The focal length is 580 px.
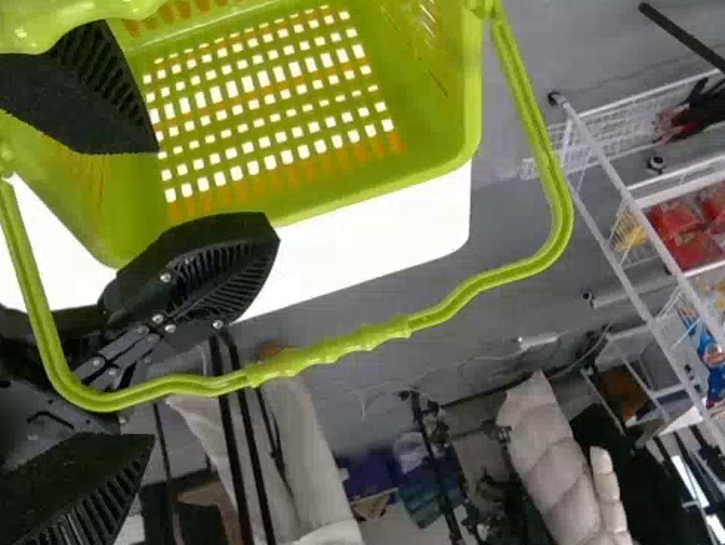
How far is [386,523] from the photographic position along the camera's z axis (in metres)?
4.314

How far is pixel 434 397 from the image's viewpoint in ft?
11.526

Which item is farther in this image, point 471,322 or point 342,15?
point 471,322

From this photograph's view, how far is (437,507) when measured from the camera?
4.026 m

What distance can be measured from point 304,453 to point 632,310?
206.0 cm

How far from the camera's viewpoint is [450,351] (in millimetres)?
3066

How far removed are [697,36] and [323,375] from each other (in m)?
2.060

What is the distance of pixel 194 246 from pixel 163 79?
0.710 feet

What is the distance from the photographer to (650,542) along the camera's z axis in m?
2.869

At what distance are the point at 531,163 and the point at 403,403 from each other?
6.529 feet

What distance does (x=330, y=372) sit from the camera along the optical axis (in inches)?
113.66

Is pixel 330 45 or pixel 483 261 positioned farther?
pixel 483 261

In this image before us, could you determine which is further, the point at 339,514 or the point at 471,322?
the point at 471,322

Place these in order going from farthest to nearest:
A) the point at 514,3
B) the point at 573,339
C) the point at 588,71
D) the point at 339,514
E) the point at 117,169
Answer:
the point at 573,339 > the point at 339,514 > the point at 588,71 > the point at 514,3 > the point at 117,169

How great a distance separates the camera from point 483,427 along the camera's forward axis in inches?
127.69

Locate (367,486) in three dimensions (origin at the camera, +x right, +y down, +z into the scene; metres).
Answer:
(0.036, 1.505, 4.034)

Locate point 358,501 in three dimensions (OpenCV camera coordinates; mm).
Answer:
(-27, 1661, 4156)

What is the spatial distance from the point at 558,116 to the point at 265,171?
157.7 centimetres

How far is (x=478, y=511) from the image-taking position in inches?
118.56

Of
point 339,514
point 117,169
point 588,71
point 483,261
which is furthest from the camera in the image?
point 483,261

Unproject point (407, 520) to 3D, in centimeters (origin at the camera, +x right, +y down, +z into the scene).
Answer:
(33.8, 185.6, 427.9)

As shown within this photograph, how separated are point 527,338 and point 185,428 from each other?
1.866 m

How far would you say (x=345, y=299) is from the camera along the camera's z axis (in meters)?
2.392
